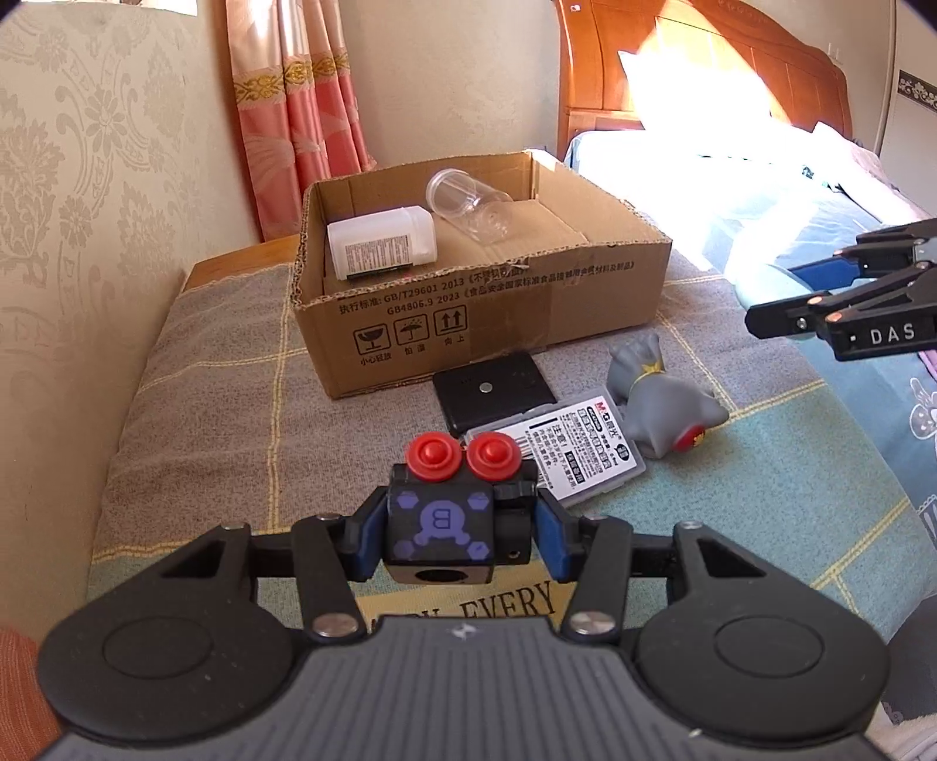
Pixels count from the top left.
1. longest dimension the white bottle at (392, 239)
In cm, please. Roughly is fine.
8 cm
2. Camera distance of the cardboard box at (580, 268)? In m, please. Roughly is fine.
0.26 m
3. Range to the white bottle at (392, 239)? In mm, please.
321 mm
